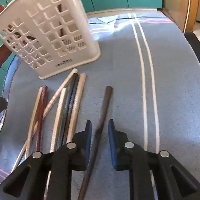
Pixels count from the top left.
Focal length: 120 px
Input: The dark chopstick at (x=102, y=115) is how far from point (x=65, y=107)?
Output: They're about 5.7cm apart.
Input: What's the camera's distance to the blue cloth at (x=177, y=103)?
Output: 11.6cm from the camera.
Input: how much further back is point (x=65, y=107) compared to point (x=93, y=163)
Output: Close to 4.2cm.
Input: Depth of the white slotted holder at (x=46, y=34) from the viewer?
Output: 12.7cm.
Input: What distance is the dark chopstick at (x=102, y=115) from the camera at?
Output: Roughly 14.1cm from the viewpoint.
